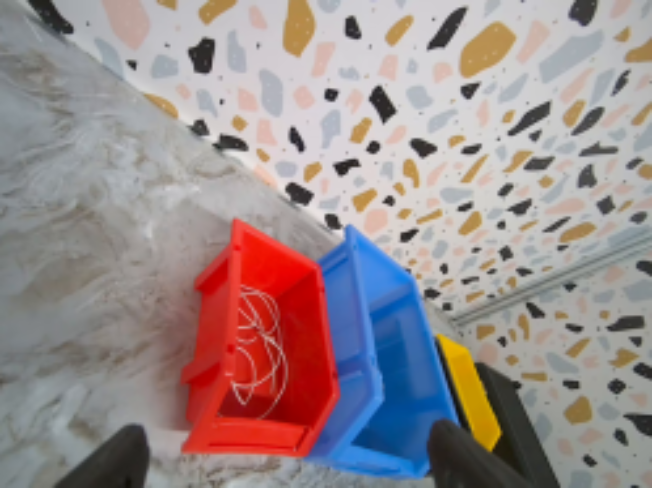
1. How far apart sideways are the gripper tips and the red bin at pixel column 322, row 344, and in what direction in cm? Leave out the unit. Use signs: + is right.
3.4
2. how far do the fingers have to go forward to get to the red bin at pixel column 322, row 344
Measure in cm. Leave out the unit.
16.3
